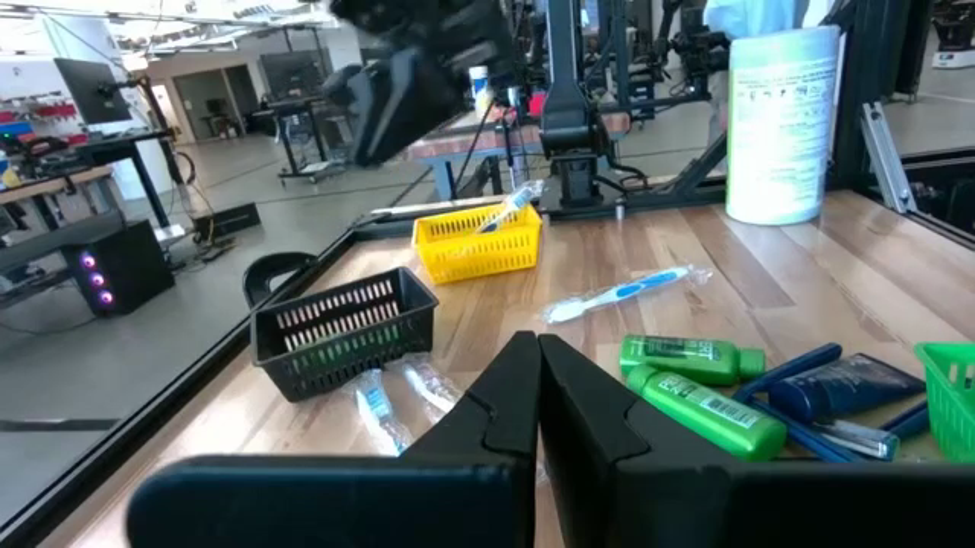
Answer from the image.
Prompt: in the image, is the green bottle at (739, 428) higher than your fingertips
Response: Nope

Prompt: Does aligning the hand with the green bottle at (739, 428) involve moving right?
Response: Yep

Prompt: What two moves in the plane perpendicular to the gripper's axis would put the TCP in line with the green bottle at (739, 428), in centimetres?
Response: Right 12.9 centimetres; down 11.8 centimetres

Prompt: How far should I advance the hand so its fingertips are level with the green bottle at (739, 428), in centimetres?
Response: 13.5 centimetres

